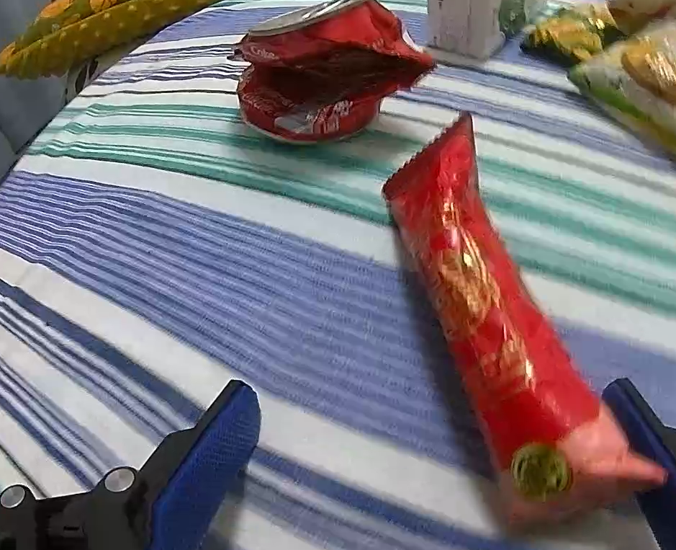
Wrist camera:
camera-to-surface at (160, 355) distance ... 138 mm
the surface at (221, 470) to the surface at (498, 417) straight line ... 65 mm
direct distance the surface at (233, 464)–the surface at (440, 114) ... 166 mm
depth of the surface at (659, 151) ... 158 mm
